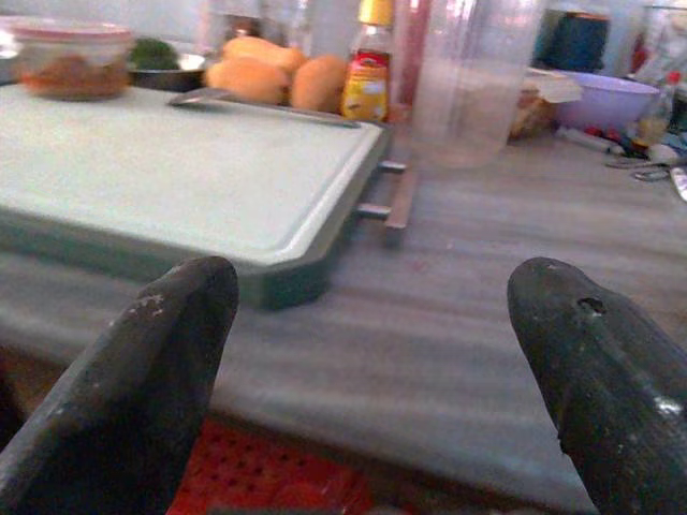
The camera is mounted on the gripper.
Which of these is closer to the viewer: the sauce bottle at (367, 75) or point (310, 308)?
Point (310, 308), by the look of it.
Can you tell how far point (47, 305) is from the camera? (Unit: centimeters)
It's about 17.6 centimeters away.
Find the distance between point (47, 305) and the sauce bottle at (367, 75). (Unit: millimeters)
Somewhere around 347 millimeters.
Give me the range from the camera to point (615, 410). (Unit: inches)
It's about 2.4 inches away.
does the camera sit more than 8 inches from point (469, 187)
Yes.
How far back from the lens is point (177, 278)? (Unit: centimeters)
Point (177, 278) sits about 7.9 centimeters away.
